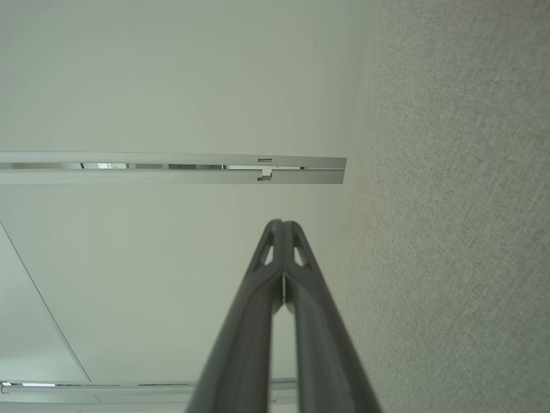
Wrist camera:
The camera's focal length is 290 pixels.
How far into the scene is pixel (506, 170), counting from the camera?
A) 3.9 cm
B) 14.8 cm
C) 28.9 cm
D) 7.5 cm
B
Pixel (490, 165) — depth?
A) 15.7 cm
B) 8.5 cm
A
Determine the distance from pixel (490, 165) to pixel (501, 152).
0.9 cm
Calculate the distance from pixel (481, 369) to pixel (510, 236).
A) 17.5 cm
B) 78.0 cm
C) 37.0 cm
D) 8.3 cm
D
